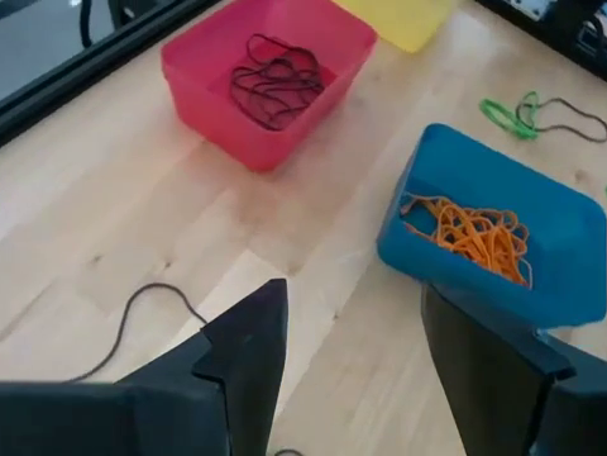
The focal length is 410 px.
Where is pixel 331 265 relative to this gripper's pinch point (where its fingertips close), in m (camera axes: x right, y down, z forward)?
(0.010, 0.012, 0.242)

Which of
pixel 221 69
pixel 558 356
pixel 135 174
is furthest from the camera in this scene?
pixel 221 69

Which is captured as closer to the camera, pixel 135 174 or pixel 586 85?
pixel 135 174

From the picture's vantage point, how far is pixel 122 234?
12.80 inches

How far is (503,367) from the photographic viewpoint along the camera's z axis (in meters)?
0.07

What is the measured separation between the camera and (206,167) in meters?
0.37

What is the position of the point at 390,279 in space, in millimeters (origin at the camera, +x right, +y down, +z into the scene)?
(76, 45, 356)

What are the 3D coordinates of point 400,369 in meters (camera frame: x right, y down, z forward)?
(0.077, 0.112, 0.321)

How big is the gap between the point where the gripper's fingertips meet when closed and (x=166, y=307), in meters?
0.23

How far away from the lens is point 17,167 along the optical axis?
0.33 meters

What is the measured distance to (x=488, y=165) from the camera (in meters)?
0.38

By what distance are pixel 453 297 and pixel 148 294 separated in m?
0.27

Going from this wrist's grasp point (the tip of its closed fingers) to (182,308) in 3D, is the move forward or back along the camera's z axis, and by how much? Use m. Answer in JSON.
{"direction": "forward", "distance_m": 0.200}

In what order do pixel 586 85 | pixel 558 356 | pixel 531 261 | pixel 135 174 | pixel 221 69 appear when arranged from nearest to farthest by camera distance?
pixel 558 356
pixel 135 174
pixel 531 261
pixel 221 69
pixel 586 85

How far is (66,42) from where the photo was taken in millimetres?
1505

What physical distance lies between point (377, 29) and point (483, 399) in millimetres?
518

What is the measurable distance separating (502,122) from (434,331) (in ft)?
1.53

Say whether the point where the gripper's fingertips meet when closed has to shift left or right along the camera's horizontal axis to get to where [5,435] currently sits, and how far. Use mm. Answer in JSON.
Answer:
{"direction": "left", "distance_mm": 41}

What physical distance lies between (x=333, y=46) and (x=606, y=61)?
1.398ft

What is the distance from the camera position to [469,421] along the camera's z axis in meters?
0.08

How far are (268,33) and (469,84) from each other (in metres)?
0.26

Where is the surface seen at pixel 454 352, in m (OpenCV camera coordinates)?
(0.033, 0.027, 0.087)

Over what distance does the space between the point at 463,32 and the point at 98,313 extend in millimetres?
561

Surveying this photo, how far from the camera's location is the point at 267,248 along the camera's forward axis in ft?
1.13

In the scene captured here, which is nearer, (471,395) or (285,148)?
(471,395)

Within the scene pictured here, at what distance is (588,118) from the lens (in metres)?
0.53

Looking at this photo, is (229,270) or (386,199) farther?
(386,199)
